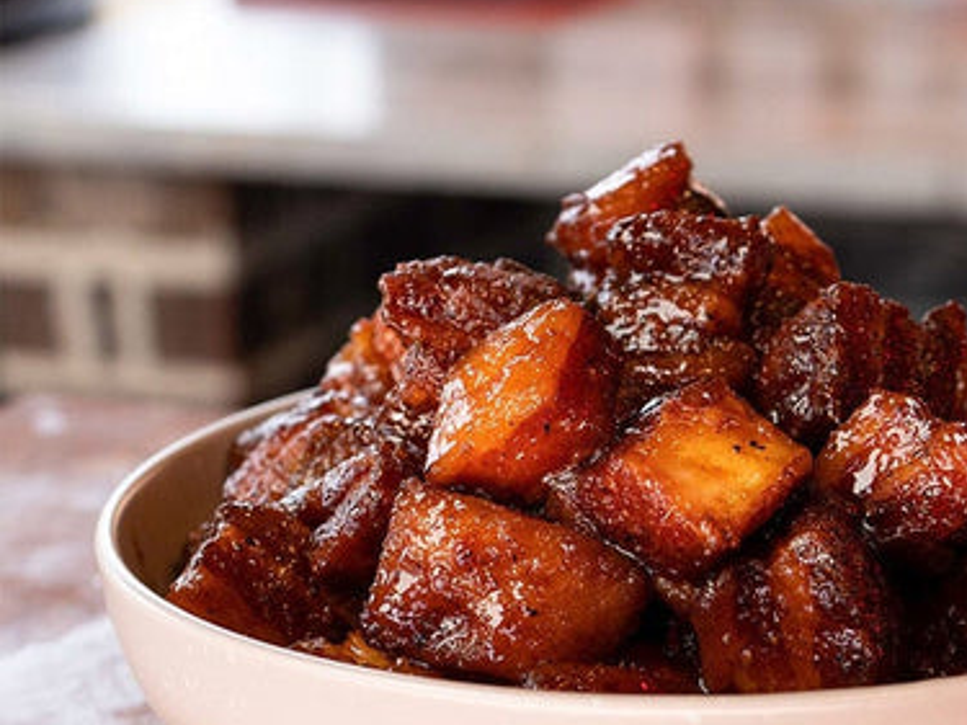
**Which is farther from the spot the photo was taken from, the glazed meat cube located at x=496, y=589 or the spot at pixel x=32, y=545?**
spot at pixel x=32, y=545

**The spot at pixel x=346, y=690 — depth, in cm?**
57.3

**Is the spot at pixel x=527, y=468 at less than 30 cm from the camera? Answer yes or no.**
no

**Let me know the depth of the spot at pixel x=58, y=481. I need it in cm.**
87.1

